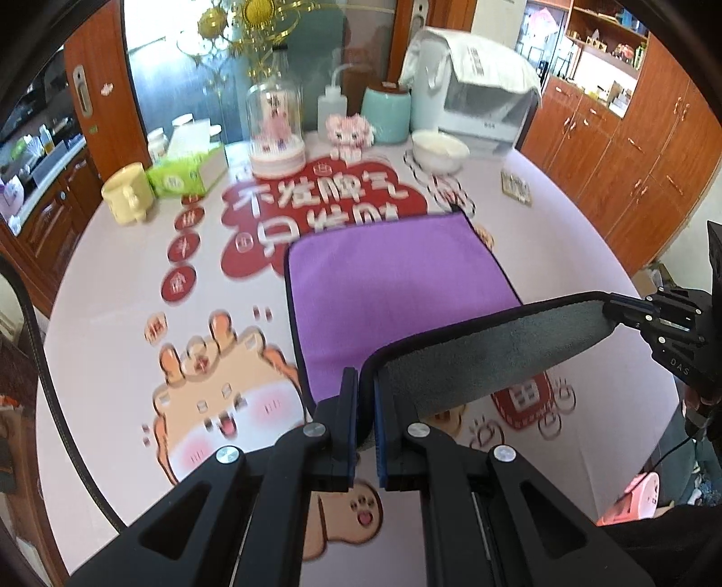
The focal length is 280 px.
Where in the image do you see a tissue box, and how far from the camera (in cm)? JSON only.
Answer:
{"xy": [187, 174], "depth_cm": 36.7}

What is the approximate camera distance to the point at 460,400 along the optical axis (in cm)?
15.4

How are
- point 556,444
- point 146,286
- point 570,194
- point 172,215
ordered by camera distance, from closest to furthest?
point 556,444 → point 146,286 → point 172,215 → point 570,194

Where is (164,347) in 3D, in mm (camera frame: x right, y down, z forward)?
(-226, 49, 263)

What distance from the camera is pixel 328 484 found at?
63mm

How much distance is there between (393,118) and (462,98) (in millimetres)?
155

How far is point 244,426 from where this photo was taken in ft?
0.761

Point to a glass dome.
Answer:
[275,136]

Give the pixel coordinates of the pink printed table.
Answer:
[113,316]

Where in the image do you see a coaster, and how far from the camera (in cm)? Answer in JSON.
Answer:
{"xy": [517, 188], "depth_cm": 50.2}

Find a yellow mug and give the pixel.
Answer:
(127, 199)

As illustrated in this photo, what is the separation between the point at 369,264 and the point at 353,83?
1.615ft

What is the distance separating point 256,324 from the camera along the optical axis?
0.956 ft

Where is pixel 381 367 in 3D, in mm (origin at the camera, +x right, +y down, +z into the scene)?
(10, 27, 118)

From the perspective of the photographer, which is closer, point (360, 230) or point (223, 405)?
point (223, 405)

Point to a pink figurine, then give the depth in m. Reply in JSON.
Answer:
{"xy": [350, 136], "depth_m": 0.457}

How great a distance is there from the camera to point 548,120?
1.405 meters

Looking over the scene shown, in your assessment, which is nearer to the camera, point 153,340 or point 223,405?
point 223,405

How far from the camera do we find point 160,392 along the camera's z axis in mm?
235

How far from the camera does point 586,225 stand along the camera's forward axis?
0.485 meters

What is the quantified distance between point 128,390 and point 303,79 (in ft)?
2.146

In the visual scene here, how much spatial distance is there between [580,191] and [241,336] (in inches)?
86.94

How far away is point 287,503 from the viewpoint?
0.047 m
